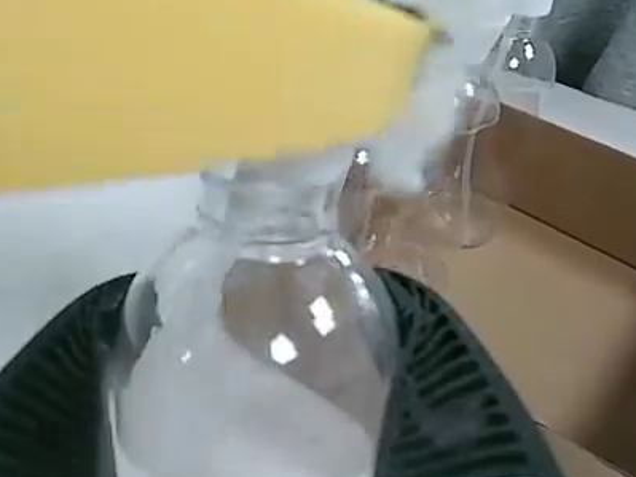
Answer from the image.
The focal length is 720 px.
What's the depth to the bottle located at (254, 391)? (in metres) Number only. 0.103
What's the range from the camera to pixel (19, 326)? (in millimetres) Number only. 267
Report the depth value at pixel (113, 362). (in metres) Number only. 0.108
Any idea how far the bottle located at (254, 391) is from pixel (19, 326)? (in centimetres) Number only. 19.4
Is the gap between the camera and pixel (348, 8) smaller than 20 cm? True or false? true
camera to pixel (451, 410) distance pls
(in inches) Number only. 3.8
